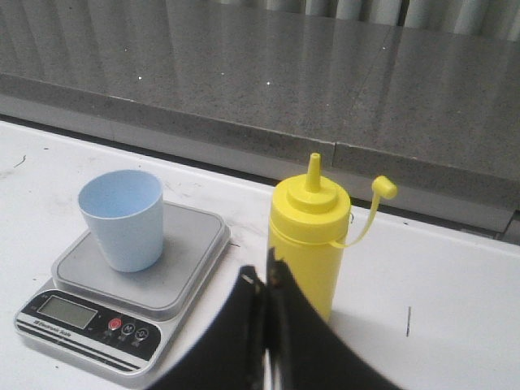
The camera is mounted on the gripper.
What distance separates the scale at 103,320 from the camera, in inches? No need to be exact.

~15 inches

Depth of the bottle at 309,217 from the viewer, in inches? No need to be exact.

~11 inches

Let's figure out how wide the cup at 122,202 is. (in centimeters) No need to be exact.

~7 centimeters

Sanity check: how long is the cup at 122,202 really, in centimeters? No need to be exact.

~10 centimeters

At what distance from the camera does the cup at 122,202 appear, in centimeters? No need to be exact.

~40 centimeters

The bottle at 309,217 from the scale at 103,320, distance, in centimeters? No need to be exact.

~22 centimeters

